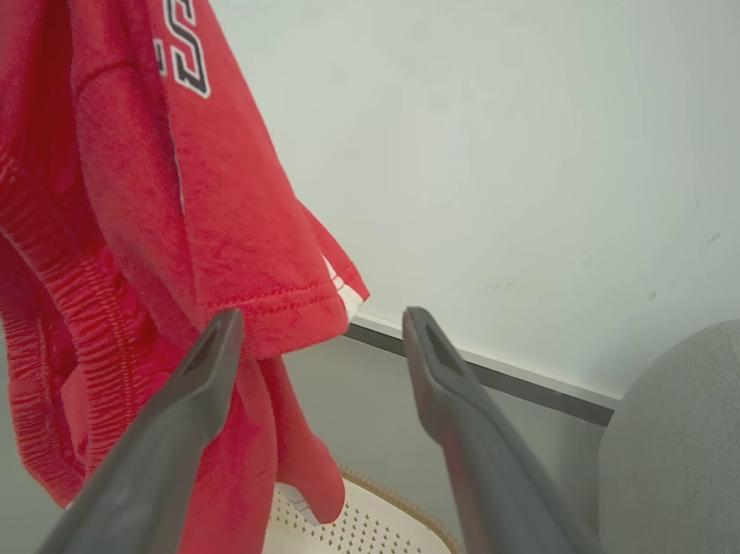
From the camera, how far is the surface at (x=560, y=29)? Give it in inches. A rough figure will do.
about 19 inches
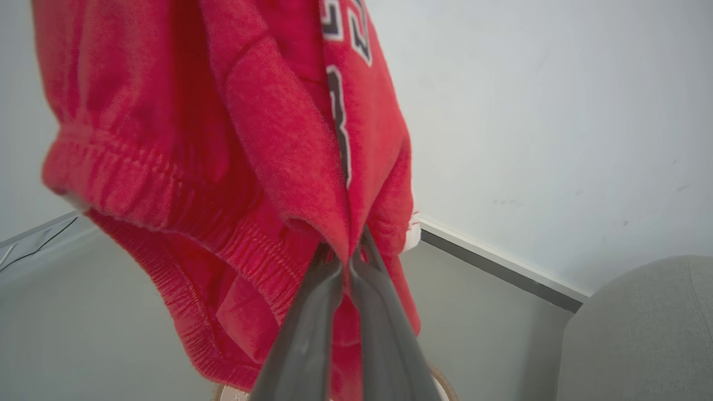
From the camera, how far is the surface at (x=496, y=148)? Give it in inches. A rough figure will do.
about 21 inches
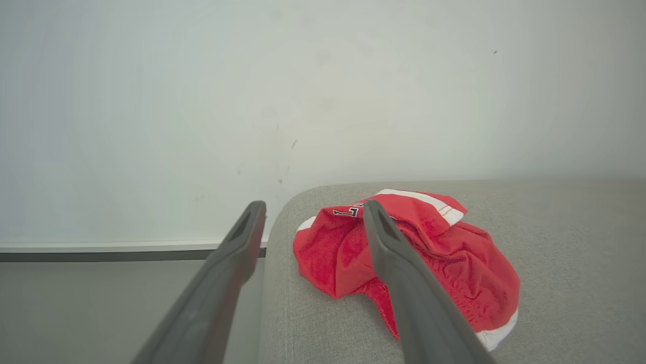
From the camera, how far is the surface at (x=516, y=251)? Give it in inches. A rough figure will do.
about 11 inches
